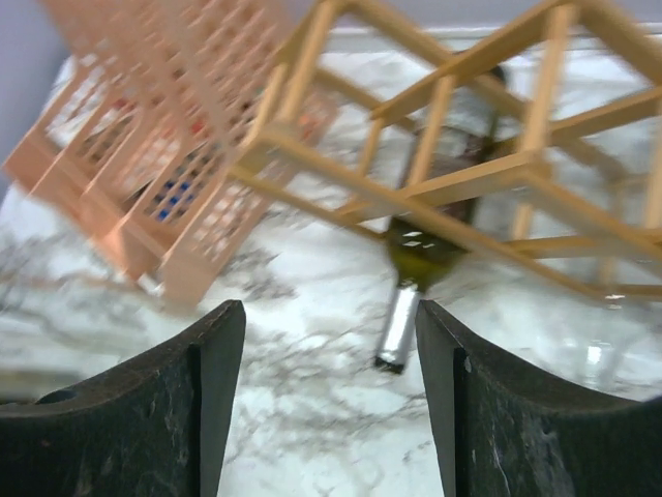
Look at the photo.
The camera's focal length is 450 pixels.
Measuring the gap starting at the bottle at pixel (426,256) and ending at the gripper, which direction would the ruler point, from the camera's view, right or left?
Left
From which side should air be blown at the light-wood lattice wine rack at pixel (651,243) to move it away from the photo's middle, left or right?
Left
